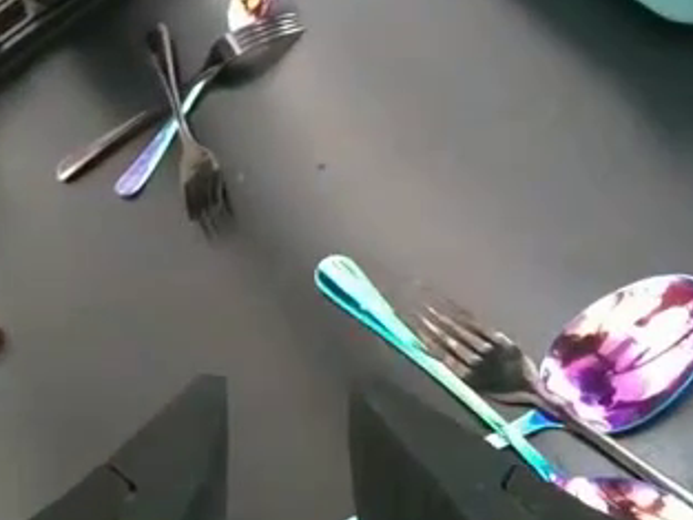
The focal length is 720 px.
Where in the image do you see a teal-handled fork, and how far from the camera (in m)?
(410, 346), 0.311 m

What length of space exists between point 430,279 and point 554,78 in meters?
0.116

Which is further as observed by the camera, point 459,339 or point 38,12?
point 38,12

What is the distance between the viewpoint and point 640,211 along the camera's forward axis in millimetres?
313

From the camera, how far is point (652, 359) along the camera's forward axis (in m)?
0.258

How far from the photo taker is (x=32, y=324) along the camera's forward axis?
38.6 cm

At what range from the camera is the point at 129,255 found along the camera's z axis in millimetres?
389

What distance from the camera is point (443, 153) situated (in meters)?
0.357

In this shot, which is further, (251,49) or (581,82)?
(251,49)

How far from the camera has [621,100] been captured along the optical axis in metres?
0.343

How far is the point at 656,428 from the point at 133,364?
0.747ft

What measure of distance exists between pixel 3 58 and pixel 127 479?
1.759 feet

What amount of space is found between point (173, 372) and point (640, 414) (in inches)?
7.82

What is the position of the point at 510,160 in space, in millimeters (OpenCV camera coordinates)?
(71, -45, 344)

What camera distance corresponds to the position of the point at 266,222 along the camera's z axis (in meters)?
0.371

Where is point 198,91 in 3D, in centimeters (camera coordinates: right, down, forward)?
(-9.1, -10.3, 43.4)

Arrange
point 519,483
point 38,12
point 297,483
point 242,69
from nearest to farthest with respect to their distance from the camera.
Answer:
point 519,483 < point 297,483 < point 242,69 < point 38,12

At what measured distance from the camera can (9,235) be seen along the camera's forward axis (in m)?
0.430

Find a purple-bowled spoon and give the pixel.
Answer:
[634,350]
